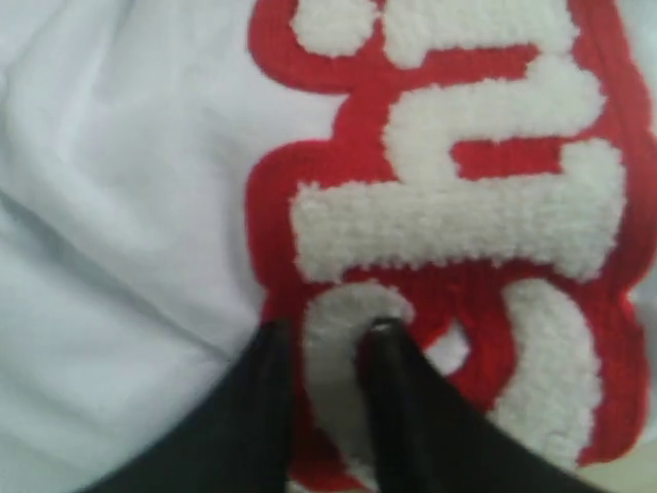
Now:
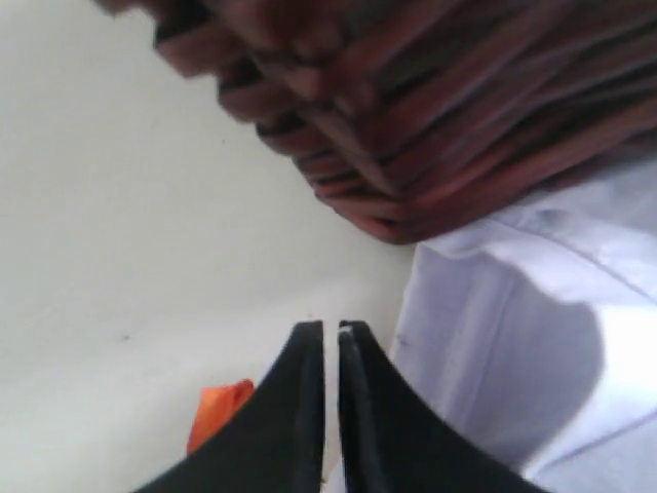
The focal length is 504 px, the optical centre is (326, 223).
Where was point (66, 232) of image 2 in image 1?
out of view
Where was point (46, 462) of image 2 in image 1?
out of view
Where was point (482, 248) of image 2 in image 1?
out of view
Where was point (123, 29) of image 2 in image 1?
out of view
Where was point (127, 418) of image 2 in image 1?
out of view
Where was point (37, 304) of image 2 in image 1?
out of view
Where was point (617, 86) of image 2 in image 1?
out of view
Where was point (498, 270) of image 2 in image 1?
out of view
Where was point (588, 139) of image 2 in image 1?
out of view
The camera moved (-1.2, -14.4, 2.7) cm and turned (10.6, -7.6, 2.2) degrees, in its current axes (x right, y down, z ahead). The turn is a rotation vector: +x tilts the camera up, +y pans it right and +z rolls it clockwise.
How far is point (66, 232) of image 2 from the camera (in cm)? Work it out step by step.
Match in image 1: out of view, so can't triangulate
Depth ≈ 20.1 cm
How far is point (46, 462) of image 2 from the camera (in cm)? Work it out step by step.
Match in image 1: out of view, so can't triangulate
Depth ≈ 17.6 cm
